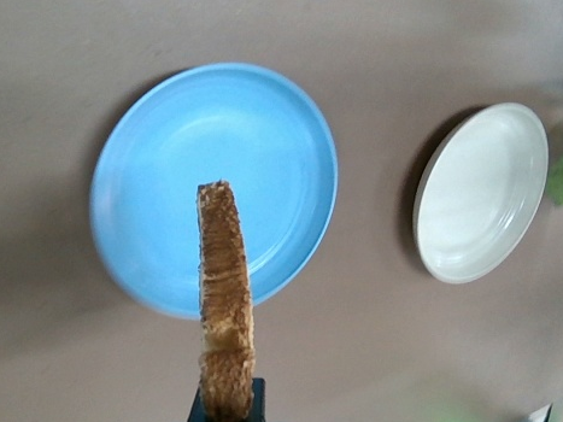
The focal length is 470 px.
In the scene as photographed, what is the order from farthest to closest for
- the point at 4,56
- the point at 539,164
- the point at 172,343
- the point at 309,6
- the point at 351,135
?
1. the point at 539,164
2. the point at 351,135
3. the point at 172,343
4. the point at 309,6
5. the point at 4,56

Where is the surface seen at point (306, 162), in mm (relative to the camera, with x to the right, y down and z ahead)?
(21, -41, 401)

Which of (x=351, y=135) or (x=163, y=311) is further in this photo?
(x=351, y=135)

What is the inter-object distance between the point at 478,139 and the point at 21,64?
43.3cm

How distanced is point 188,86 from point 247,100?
0.164 ft

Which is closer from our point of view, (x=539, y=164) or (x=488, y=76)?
(x=488, y=76)

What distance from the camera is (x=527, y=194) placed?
566 millimetres

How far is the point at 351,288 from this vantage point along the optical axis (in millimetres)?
494

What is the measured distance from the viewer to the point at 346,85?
410mm

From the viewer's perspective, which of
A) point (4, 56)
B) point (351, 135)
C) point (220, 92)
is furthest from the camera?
point (351, 135)

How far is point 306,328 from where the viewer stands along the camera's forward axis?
48.0cm

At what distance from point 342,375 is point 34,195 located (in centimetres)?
38.3

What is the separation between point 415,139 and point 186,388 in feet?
1.075

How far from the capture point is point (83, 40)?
29.9cm

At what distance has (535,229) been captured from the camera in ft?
2.093

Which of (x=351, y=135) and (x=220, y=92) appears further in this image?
(x=351, y=135)

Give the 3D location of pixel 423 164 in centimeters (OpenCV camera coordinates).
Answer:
(14.6, -4.7, 48.9)

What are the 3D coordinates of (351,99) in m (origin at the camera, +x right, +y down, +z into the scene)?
(0.061, -0.098, 0.418)

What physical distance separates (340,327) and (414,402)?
21.3cm

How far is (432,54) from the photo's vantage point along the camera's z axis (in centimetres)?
44.9

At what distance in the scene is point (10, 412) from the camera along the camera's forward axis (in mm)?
347

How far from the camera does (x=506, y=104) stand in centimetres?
49.2
